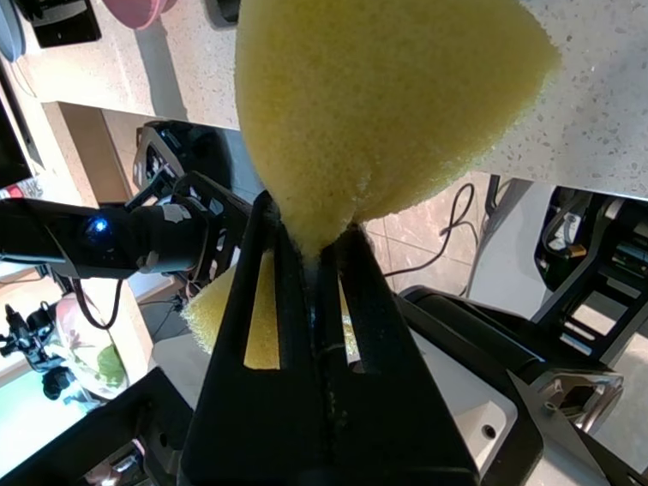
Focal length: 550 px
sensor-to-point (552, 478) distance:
44.0 centimeters
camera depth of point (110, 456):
35.7 centimeters
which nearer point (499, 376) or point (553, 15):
point (553, 15)
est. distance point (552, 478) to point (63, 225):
51.1 centimeters
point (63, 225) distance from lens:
57.4 centimeters
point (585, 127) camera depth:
29.7 centimeters
